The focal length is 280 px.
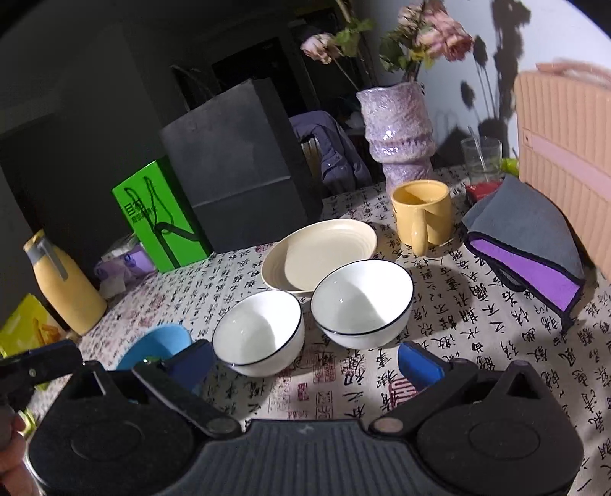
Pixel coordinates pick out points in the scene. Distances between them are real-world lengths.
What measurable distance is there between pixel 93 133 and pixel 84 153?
0.938ft

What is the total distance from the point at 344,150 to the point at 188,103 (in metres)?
3.089

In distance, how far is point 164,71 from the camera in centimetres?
247.9

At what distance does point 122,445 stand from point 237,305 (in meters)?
0.347

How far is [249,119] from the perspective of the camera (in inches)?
18.21

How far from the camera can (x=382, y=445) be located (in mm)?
48

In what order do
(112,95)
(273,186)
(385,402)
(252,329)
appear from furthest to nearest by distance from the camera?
(112,95) → (273,186) → (252,329) → (385,402)

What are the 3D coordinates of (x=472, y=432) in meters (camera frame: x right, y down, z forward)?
(0.036, 0.034, 0.047)

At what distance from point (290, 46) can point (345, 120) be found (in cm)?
269.7

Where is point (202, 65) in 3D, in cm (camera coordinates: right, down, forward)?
(-164.3, -331.9, 334.3)

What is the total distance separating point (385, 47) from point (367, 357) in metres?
0.482

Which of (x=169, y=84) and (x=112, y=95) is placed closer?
(x=112, y=95)

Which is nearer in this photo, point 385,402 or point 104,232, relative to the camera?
point 385,402

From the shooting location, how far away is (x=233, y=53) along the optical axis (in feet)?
11.107

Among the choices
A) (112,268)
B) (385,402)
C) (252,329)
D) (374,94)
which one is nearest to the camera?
(385,402)

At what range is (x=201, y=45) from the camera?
319.0cm

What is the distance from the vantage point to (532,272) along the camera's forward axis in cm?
26.5

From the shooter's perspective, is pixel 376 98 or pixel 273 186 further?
pixel 273 186

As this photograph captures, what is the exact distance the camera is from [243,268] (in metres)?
0.590

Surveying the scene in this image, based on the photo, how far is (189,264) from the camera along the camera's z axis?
716 mm

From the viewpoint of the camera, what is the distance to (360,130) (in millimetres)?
1870

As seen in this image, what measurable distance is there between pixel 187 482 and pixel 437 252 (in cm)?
44.9

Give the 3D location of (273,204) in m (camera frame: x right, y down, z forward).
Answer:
(-0.068, -0.145, 0.568)
